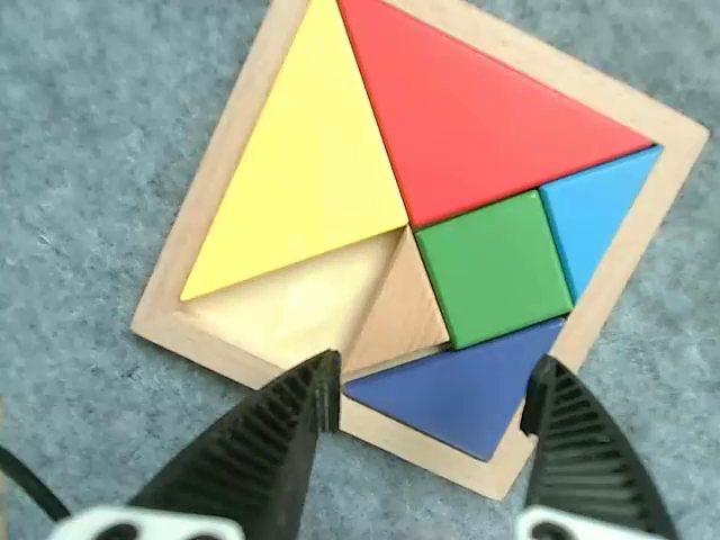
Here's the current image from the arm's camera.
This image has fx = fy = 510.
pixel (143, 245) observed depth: 149mm
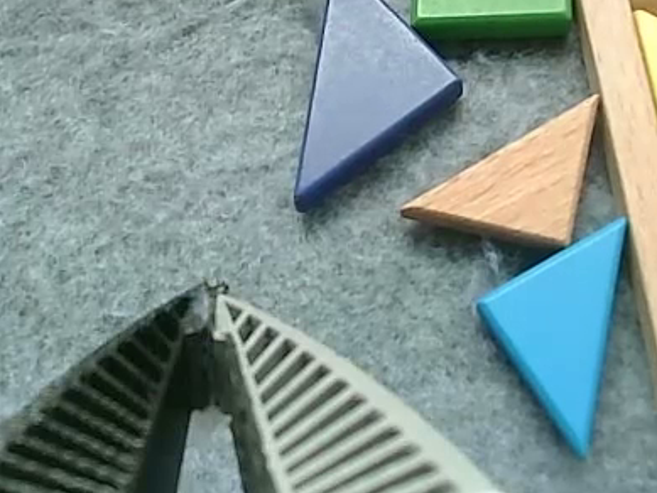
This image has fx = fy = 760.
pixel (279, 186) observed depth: 179mm
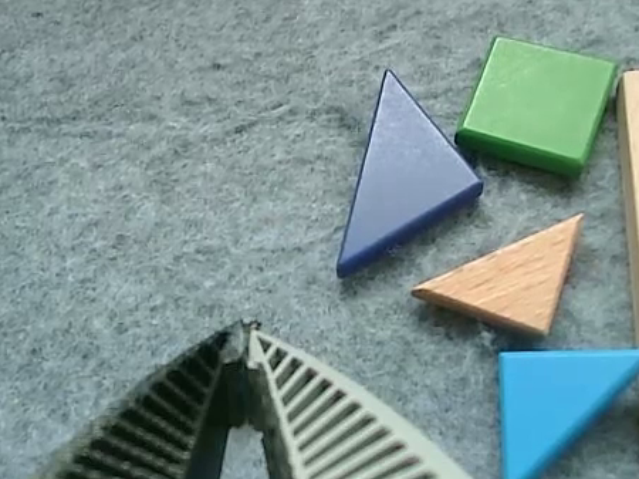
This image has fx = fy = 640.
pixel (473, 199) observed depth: 177mm
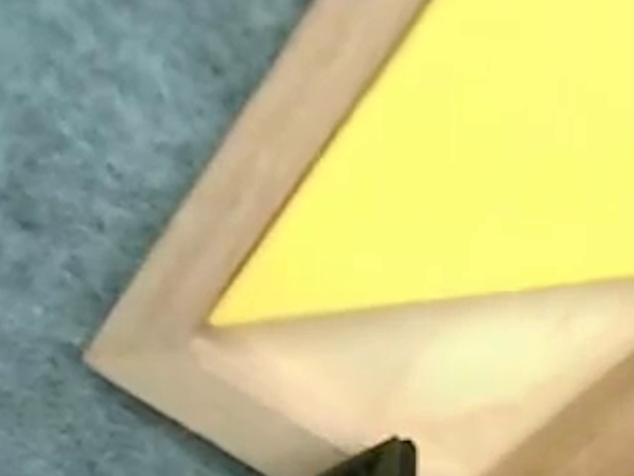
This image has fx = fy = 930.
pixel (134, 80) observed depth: 118mm
